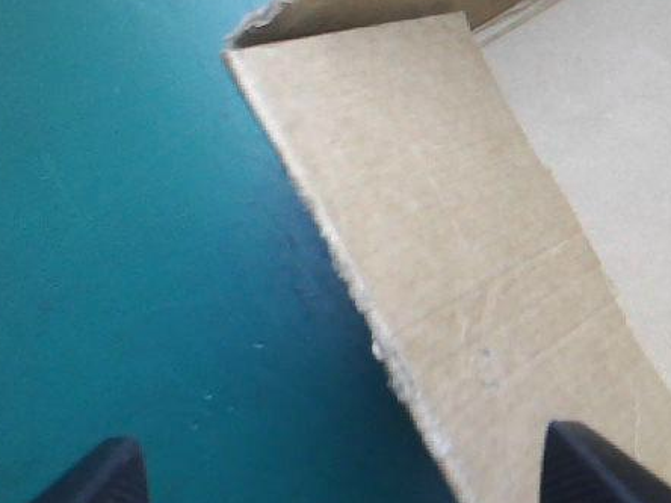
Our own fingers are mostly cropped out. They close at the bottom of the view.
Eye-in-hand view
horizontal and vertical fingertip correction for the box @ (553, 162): right: 8 centimetres, up: 2 centimetres
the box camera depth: 28 centimetres
